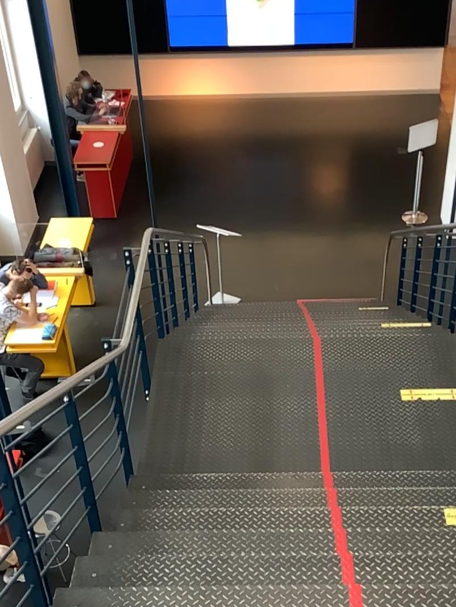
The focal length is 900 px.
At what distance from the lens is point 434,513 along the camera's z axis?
418cm

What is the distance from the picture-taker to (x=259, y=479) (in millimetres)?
4767

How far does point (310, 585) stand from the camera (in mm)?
3360

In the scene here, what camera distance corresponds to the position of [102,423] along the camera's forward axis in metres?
4.41

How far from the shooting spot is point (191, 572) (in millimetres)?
3522

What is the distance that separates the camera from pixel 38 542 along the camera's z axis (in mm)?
3329

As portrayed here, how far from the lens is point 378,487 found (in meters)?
4.53

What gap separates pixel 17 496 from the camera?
3.15 metres
